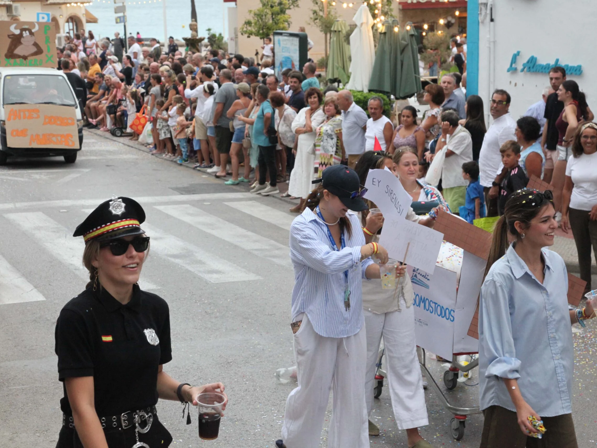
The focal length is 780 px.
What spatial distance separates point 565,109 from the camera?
1027 centimetres

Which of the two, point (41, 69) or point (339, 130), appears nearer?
point (339, 130)

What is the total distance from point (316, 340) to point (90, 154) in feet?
52.3

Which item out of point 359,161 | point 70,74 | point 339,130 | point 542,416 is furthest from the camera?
point 70,74

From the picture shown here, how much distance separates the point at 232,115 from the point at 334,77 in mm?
5430

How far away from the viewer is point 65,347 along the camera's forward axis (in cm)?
294

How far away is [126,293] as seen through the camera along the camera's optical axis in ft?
10.3

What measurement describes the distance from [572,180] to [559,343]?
4863 mm

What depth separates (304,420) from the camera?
4676 millimetres

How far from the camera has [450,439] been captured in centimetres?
531

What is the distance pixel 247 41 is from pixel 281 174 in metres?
29.1

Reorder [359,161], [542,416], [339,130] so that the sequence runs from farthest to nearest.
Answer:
[339,130] → [359,161] → [542,416]

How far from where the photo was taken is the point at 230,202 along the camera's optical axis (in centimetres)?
1382

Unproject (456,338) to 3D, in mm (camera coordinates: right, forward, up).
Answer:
(1071, 5290, -776)

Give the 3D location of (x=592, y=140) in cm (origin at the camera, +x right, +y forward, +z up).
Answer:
(297, 793, 84)

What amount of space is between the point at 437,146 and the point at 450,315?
5.59 metres

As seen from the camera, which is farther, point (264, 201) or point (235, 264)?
point (264, 201)

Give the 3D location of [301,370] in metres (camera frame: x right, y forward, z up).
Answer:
(0.02, 4.60, -0.87)

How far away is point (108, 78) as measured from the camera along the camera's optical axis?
23685mm

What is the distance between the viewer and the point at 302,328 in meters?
4.56

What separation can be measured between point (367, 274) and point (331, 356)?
0.55 meters

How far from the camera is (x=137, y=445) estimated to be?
3.05 metres

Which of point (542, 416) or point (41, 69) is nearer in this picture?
point (542, 416)
